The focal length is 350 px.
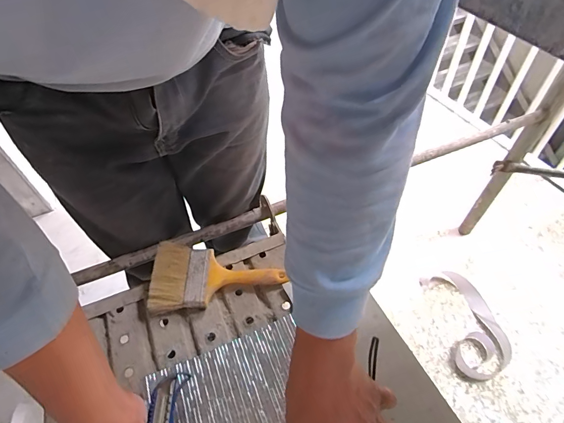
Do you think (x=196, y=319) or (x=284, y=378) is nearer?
(x=284, y=378)

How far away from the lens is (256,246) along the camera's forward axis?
603mm

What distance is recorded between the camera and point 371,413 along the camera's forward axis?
344mm

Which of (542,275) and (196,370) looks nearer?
(196,370)

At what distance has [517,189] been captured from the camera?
1354mm

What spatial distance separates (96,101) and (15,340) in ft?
0.840

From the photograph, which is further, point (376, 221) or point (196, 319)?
point (196, 319)

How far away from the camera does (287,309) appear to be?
20.83 inches

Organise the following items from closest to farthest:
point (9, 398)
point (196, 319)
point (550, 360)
point (196, 319)
point (9, 398)
point (550, 360)

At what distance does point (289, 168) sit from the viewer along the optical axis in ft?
0.916

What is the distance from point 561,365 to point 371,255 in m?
1.047

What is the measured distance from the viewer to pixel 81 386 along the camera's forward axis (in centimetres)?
30.3

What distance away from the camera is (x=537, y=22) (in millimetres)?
284

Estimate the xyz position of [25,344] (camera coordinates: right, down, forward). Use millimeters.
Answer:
(-194, 100, 264)

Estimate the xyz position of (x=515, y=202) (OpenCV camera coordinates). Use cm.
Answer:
(86.6, -3.3, 130.9)

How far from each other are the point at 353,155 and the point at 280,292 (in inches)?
14.11

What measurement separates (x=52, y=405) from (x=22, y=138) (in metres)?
0.306

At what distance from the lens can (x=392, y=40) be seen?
0.191 m

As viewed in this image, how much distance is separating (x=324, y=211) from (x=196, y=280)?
34.5 cm

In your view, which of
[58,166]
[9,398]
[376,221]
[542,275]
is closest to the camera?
[376,221]

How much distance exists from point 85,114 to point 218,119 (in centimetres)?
15.5

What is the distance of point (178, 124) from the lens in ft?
1.411

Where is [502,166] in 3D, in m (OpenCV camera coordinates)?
(0.604, -0.123, 0.968)
